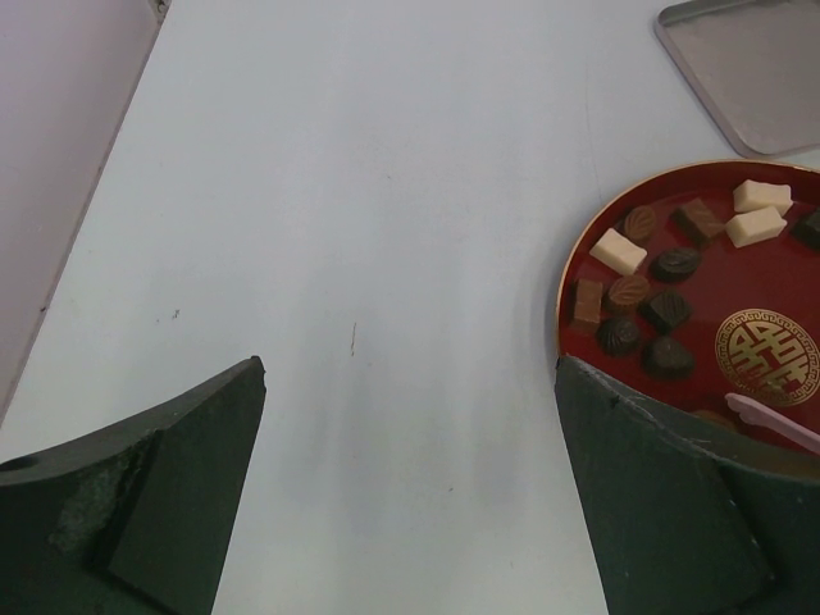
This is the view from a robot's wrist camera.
The approach depth from the fingertips to the red plate at 752,295 is about 0.16 metres.
Relative to the camera, the dark chocolate at 673,265 sits at a depth of 0.36 metres.
Laterally, the dark chocolate at 673,265 lies away from the gripper tips by 0.19 metres to the right.
The side offset from the fingertips to the red plate at 752,295 works out to 0.25 metres to the right.
